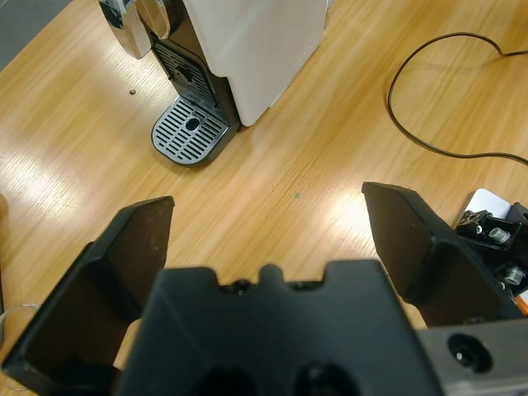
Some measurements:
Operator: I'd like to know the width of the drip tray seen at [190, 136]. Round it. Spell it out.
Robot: nine centimetres
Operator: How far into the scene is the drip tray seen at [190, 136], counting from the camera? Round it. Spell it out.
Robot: thirty centimetres
